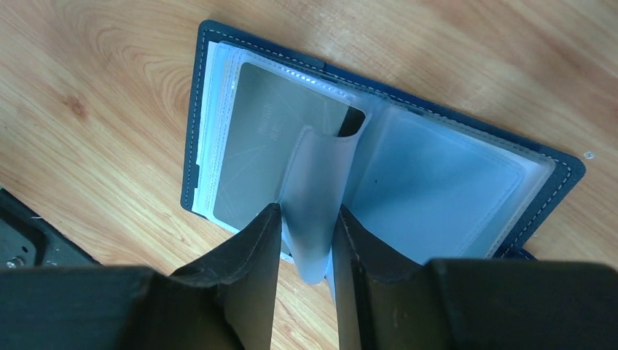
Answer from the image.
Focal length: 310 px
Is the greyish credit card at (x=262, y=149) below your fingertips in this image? No
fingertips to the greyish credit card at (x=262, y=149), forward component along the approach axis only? 1.5 cm
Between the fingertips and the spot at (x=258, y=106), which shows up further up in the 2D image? The spot at (x=258, y=106)
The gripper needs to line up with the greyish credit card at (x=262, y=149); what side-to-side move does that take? Left 1.3 cm
